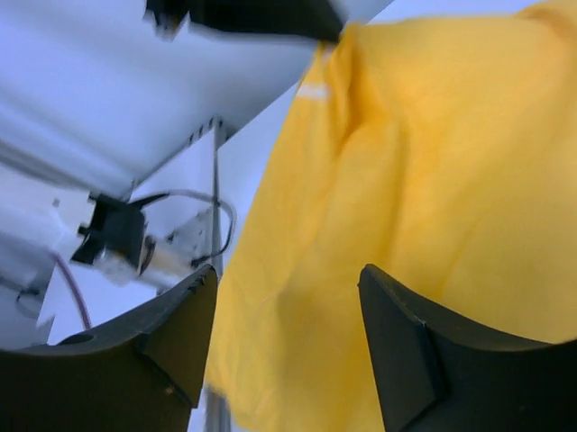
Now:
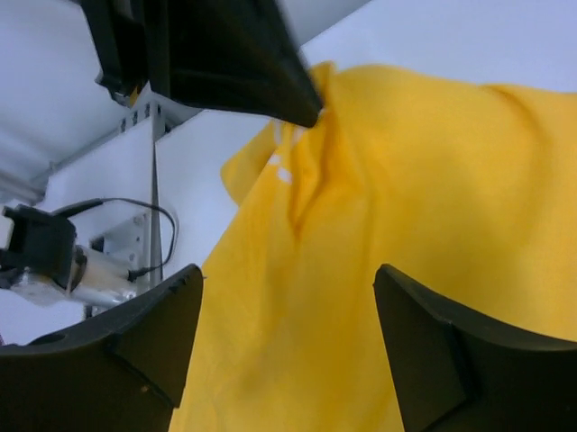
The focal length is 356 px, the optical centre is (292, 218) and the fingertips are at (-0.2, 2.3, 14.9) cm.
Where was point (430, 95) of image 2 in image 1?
[466, 24]
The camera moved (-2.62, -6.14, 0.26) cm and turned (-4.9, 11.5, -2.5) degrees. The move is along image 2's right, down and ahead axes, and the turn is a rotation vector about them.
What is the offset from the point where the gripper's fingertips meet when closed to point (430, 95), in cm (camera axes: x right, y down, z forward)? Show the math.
In image 1: (466, 24)
Lens distortion: small
Without the rotation = (466, 24) rotated by (4.9, -11.5, 2.5) degrees = (399, 6)
Disparity in y = 6 - 95 = -89 px
Pixels from centre = 6 - 218 = -212 px
Depth = (focal length * move down - pixels from centre * move ahead) / disparity = (356 * (-6.14) - (-212) * 0.26) / (-89) = (-2185.84 - (-55.12)) / (-89) = -2130.72 / (-89) = 23.9 cm
Right of the camera = (x - centre x) * depth / focal length = (430 - 292) * 23.9 / 356 = 9.3 cm
Down from the camera = (y - centre y) * depth / focal length = (95 - 218) * 23.9 / 356 = -8.3 cm
Offset = (right, down, depth) - fingertips = (9.3, -8.3, 23.9) - (-0.2, 2.3, 14.9) = (9.5, -10.6, 9.0) cm
If I closed now, would that point be between the fingertips? no
